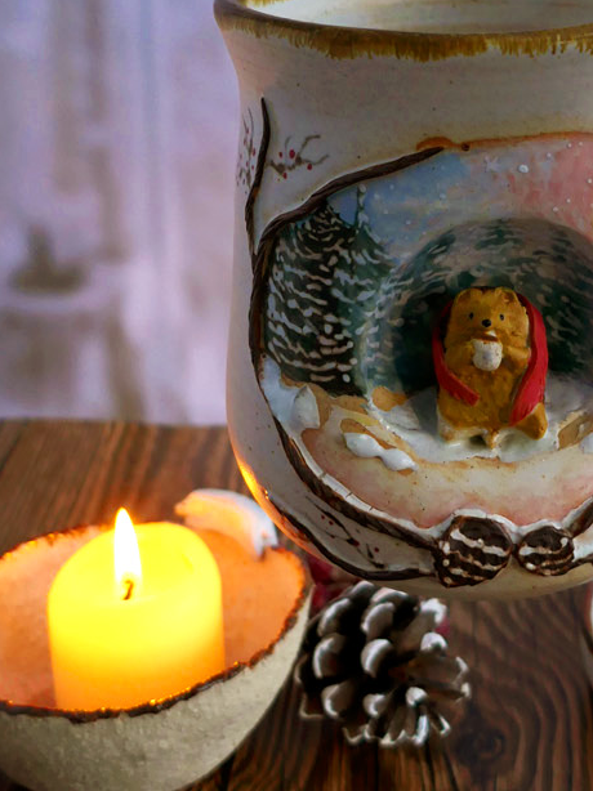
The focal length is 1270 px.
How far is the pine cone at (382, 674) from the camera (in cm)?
35.7
